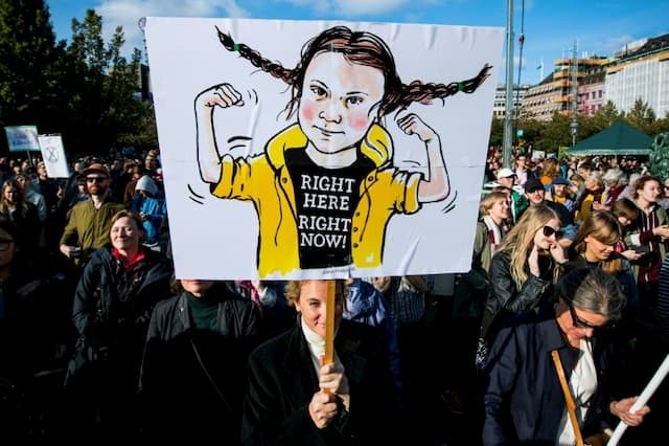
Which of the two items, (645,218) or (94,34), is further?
(94,34)

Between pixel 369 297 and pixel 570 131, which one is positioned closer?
pixel 369 297

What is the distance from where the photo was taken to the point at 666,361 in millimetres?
2031

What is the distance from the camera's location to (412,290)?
436 centimetres

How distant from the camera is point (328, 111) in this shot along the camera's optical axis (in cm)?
191

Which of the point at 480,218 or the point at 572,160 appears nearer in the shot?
the point at 480,218

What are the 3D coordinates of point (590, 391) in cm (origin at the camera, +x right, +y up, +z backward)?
(129, -85, -262)

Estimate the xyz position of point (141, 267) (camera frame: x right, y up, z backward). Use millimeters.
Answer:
(-1421, -327, -3822)

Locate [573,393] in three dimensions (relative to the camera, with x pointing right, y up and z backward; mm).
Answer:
(1185, -843, -2574)

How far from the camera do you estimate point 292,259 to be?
6.70 feet

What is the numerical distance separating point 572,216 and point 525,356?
257 inches

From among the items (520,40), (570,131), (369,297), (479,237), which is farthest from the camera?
(570,131)

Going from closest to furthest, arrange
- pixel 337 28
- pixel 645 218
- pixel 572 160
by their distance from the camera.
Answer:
pixel 337 28, pixel 645 218, pixel 572 160

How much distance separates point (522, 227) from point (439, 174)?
84.9 inches

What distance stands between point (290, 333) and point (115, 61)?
3043 centimetres

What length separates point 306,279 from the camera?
2049mm

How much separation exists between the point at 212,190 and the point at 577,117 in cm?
5862

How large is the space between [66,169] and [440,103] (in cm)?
949

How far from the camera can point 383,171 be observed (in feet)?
6.61

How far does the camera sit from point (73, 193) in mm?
8594

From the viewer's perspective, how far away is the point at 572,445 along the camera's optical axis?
8.45ft

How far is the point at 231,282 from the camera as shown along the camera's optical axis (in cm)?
411

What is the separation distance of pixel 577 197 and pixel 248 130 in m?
9.45
